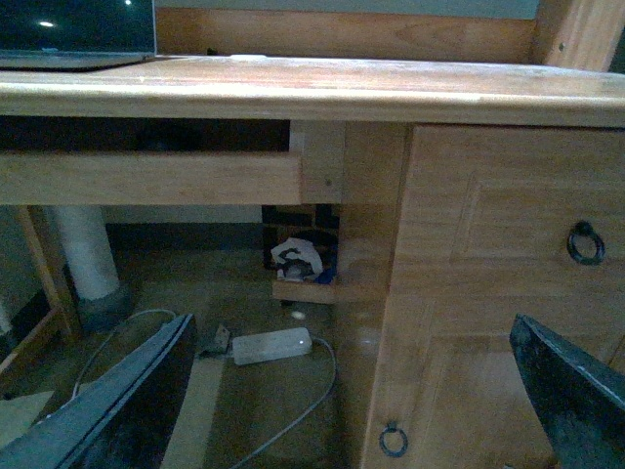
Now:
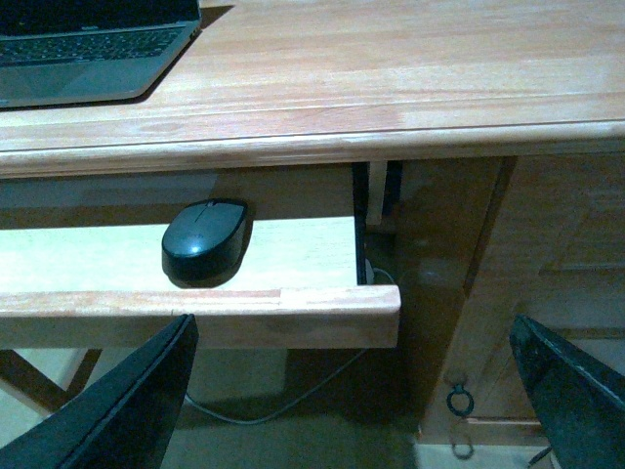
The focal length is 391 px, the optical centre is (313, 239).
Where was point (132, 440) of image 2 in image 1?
on the gripper
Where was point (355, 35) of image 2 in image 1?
hidden
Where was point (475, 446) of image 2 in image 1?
out of view
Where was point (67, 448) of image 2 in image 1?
on the gripper
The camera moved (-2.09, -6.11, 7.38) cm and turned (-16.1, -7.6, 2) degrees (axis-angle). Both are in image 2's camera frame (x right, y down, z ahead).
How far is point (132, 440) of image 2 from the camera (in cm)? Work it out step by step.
Same point in image 1: it moves with the camera, so can't triangulate
Depth by eye ≈ 7.3 cm
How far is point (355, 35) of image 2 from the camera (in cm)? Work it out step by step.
Same point in image 1: hidden, so can't triangulate
Depth by eye ≈ 43.6 cm
